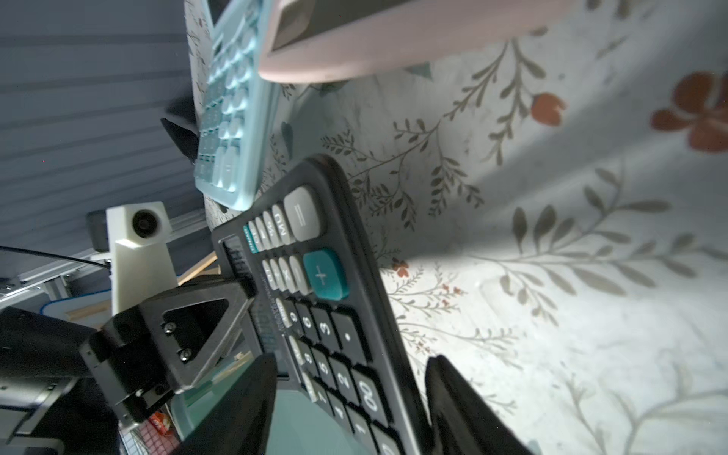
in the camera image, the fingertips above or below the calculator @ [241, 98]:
below
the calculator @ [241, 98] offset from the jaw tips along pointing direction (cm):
9
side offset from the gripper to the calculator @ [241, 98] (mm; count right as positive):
-61
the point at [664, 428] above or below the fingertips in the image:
below
